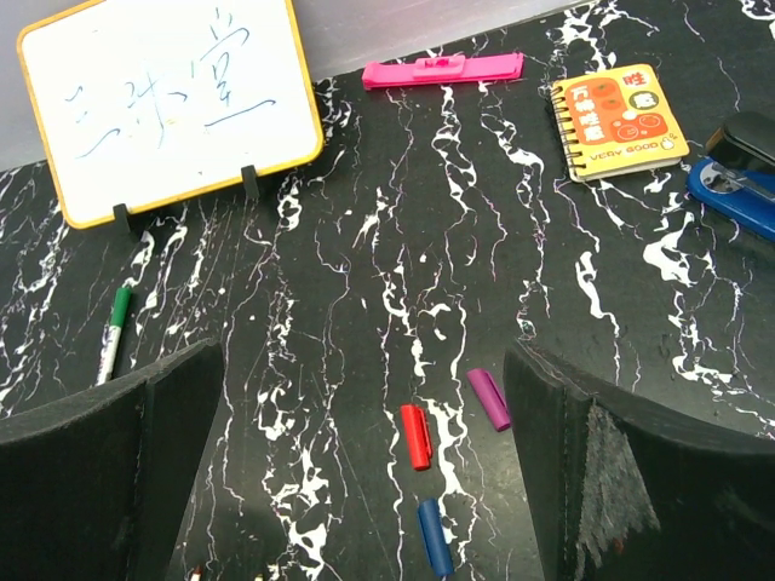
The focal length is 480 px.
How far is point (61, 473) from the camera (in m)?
0.07
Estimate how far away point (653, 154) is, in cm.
35.1
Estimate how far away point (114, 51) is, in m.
0.47
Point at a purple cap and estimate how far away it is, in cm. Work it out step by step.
Position in the image: (480, 378)
Edges: (476, 370), (507, 427)
Span in pixels = sqrt((507 - 476)^2 + (427 - 370)^2) = 65 px
Actual span: about 4.1 cm
Depth = focal length * actual span / span in pixels = 480 * 4.1 / 65 = 30.3 cm
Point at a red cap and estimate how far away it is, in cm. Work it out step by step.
Position in the image: (415, 426)
Edges: (411, 404), (424, 468)
Span in pixels = sqrt((424 - 411)^2 + (468 - 404)^2) = 65 px
Actual span: about 4.1 cm
Depth = focal length * actual span / span in pixels = 480 * 4.1 / 65 = 30.3 cm
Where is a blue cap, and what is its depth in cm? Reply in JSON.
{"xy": [437, 550], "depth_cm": 27.9}
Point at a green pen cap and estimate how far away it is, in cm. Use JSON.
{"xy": [125, 293], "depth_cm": 46.0}
